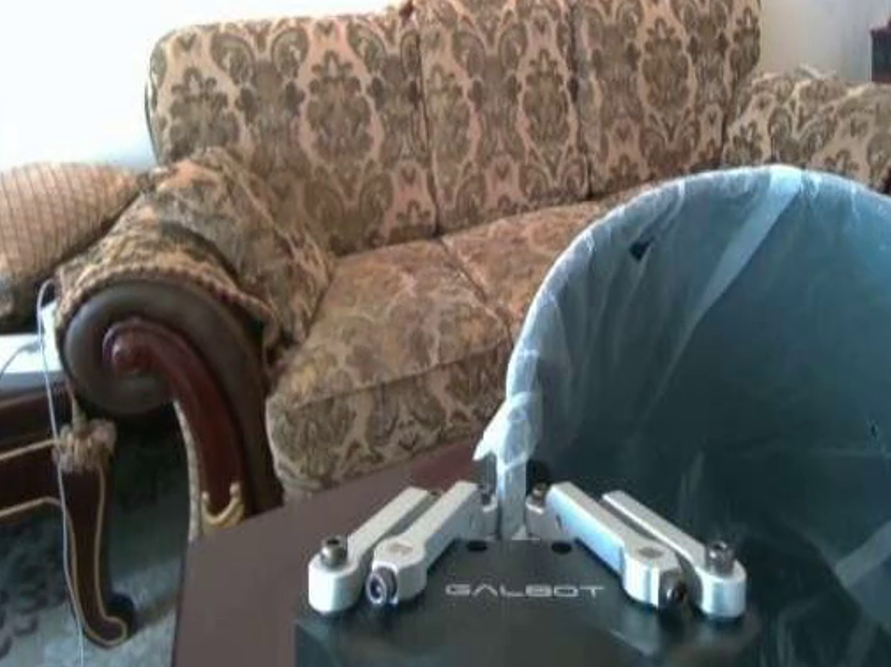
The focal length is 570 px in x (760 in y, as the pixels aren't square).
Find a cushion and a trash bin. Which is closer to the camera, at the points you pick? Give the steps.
Cushion: at (396, 374), depth ~ 120.9 cm
Trash bin: at (780, 353), depth ~ 26.8 cm
Depths: 26.8 < 120.9
Closer to the camera: trash bin
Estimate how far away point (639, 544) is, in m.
0.138
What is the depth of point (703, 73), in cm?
204.4
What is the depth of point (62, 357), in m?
1.039
